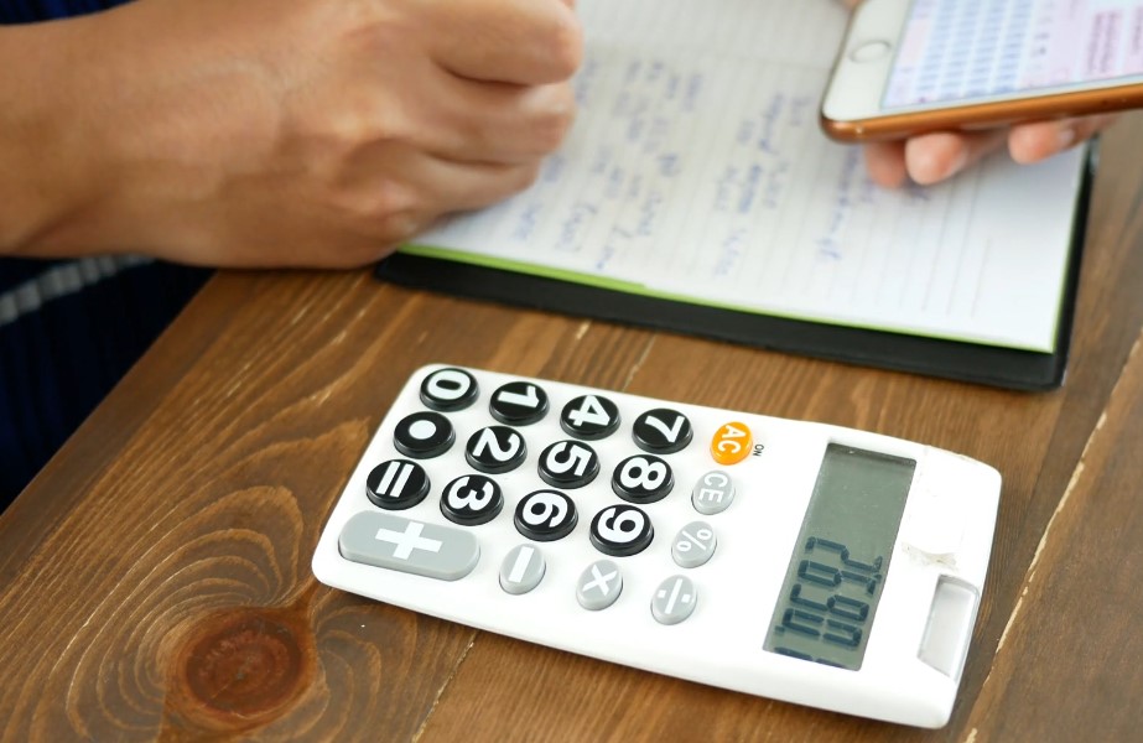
Of the black notebook cover at (768, 328) and the white calculator at (675, 539), which has the smaller depth? Answer in JSON.
Answer: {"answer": "white calculator"}
What's the end-to-end length of the white calculator at (675, 539)? [mm] Answer in JSON.
Answer: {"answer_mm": 116}
How far into the scene is the calculator display screen at (841, 557), counting from the camera? [mm] Answer in JSON.
Answer: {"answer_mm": 314}
